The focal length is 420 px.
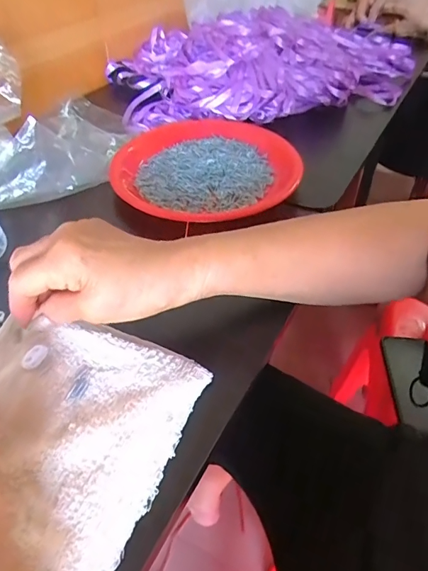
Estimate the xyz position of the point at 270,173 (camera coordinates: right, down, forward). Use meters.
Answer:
(0.071, -0.142, 0.526)

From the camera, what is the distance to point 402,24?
0.94 m

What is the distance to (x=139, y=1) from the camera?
1063 mm

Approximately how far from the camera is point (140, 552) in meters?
0.24

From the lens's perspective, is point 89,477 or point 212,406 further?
point 212,406

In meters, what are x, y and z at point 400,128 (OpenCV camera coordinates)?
(0.490, -0.412, 1.094)

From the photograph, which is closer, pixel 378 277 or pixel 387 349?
pixel 378 277

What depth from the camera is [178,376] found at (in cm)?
29.9

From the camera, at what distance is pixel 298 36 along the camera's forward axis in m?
0.66

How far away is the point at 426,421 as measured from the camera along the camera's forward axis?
61.4cm

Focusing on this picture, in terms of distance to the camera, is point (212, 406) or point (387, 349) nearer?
point (212, 406)

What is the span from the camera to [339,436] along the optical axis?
474 mm

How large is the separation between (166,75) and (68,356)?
519mm

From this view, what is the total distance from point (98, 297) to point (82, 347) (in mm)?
72

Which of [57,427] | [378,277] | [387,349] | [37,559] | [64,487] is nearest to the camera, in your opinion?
[37,559]

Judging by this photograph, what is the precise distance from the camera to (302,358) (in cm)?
109.1

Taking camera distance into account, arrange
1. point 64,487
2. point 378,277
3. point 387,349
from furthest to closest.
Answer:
point 387,349 → point 378,277 → point 64,487

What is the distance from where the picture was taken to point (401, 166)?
4.078 feet

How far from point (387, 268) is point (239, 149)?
29.7 centimetres

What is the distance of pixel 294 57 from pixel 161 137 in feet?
0.82

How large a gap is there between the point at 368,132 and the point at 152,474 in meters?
0.65

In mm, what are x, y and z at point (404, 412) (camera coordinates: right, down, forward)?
(288, 192, 628)
